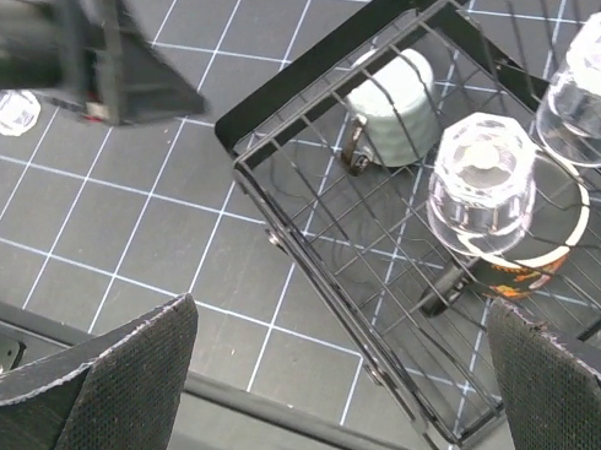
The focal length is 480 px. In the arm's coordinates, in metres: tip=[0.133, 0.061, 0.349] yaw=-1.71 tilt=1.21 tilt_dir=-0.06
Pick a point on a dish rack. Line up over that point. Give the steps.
Dish rack: at (345, 215)
Spot straight below the gripper: (421, 375)
Error right in the image ≈ -0.077 m
Error up in the image ≈ 0.172 m
Image right, in the arm's axes = (cos(yaw), sin(yaw)) = (cos(-1.71), sin(-1.71)) = (-0.139, -0.990)
Image up, in the arm's axes = (-sin(yaw), cos(yaw)) = (0.990, -0.139)
Move = error right × image right + error up × image up = -0.077 × (-0.139, -0.990) + 0.172 × (0.990, -0.139) = (0.181, 0.052) m
Target = tip + move = (0.133, 0.061) + (0.181, 0.052) = (0.314, 0.113) m
Length of the move = √(0.181² + 0.052²) = 0.188 m
Already lined up (within 0.02 m)? 0.188 ≥ 0.02, so no
